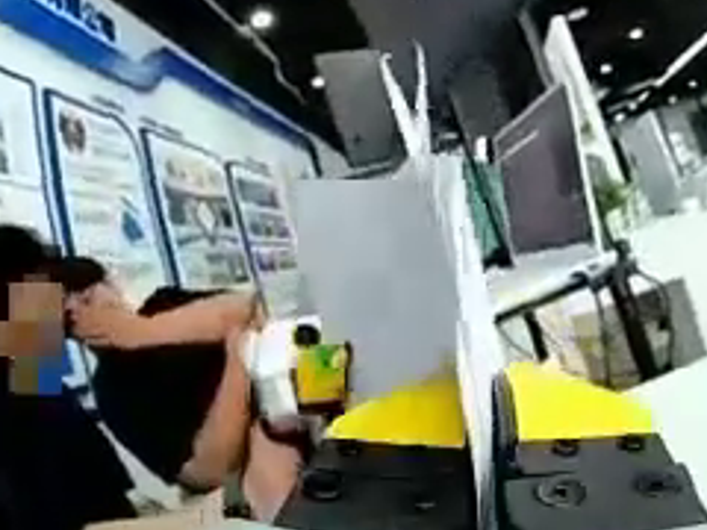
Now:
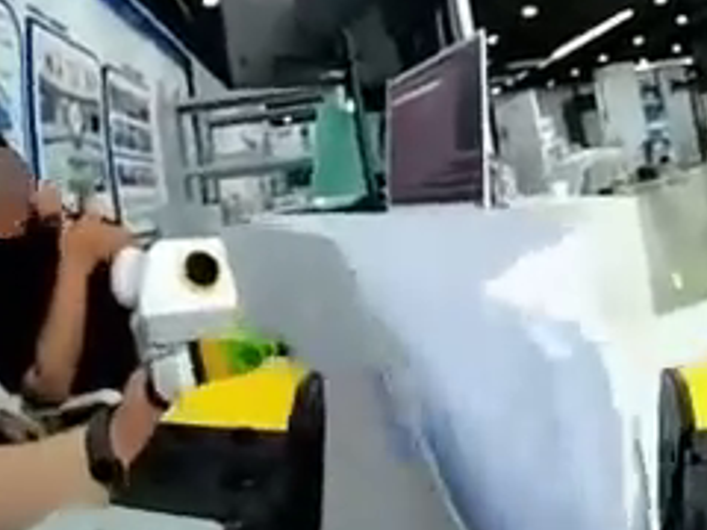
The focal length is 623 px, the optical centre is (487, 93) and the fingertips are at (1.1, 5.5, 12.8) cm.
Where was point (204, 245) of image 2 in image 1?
[308, 318]
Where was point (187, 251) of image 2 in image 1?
[294, 326]
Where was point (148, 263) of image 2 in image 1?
[264, 340]
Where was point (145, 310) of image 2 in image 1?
[262, 382]
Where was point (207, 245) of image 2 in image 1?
[310, 318]
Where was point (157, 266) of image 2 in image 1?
[271, 342]
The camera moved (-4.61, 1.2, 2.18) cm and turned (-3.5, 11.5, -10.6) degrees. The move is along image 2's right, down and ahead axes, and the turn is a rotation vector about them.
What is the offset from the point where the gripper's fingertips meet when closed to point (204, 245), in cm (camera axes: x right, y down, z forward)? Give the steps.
Same point in image 1: (308, 318)
Lens distortion: too large to triangulate
Depth ≈ 32.6 cm
Right of the camera ≈ -16.4 cm
Down from the camera ≈ 8.8 cm
Offset = (right, down, depth) - fingertips = (-16.4, 8.8, 32.6) - (1.1, 5.5, 12.8) = (-17.5, 3.3, 19.8) cm
Would the fingertips close on that exact spot? no
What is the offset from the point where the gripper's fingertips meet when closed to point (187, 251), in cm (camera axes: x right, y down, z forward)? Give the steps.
Same point in image 1: (294, 326)
Lens distortion: too large to triangulate
Depth ≈ 31.7 cm
Right of the camera ≈ -17.1 cm
Down from the camera ≈ 9.0 cm
Offset = (right, down, depth) - fingertips = (-17.1, 9.0, 31.7) - (1.1, 5.5, 12.8) = (-18.2, 3.5, 18.9) cm
Would the fingertips close on that exact spot? no
